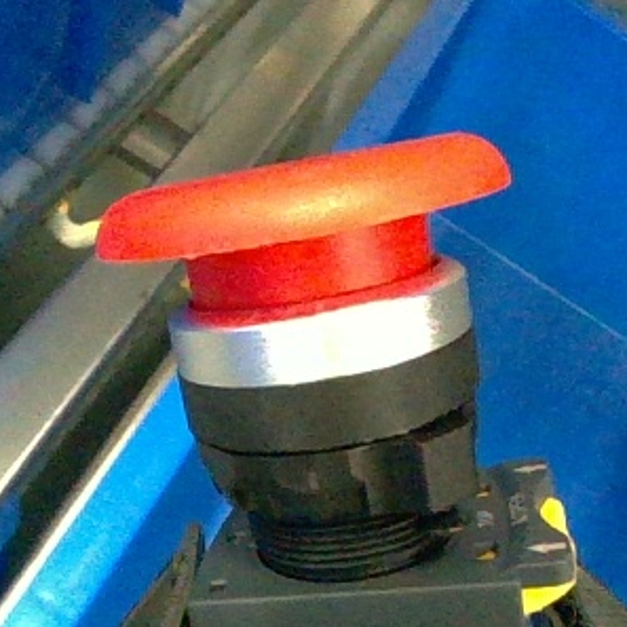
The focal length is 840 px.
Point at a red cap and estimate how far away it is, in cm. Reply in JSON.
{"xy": [309, 231], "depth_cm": 7.0}
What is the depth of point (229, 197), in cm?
7.0
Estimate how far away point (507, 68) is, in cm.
45.5
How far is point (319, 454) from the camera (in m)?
0.08
